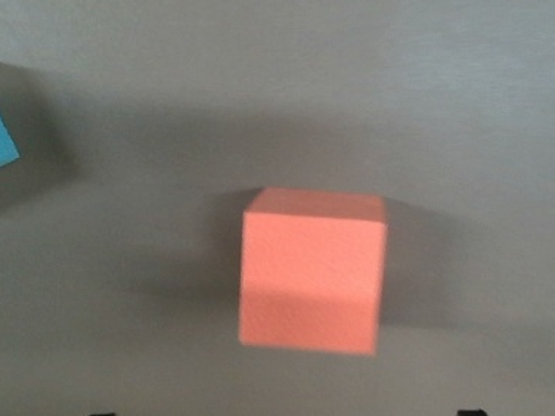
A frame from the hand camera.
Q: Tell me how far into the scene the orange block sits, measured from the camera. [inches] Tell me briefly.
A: Somewhere near 9.0 inches.
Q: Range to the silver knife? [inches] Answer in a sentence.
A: No silver knife in view, so I can't say.
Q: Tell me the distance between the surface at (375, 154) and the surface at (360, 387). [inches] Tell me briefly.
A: Around 5.1 inches, point to point.
